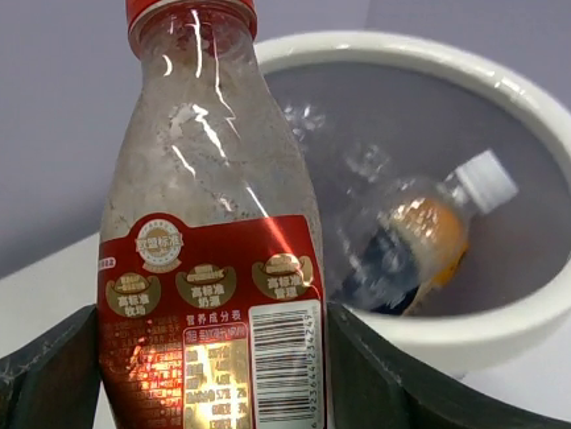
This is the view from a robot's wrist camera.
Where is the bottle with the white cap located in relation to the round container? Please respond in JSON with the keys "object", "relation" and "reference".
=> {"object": "bottle with the white cap", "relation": "in", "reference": "round container"}
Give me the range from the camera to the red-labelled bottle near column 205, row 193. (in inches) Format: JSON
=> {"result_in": 5.4}
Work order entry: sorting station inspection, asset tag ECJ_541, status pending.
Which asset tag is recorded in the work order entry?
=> The asset tag recorded in the work order entry is ECJ_541.
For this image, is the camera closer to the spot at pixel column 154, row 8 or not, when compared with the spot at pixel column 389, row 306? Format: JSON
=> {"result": true}
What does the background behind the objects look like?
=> The background is a plain, greyish-purple surface.
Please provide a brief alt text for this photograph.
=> Gripper holding a bottle near a bin
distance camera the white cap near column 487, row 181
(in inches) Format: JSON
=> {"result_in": 13.0}
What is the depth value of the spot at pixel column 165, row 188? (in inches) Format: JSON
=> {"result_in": 5.5}
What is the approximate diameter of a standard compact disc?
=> A standard compact disc is approximately 12 centimetres in diameter.
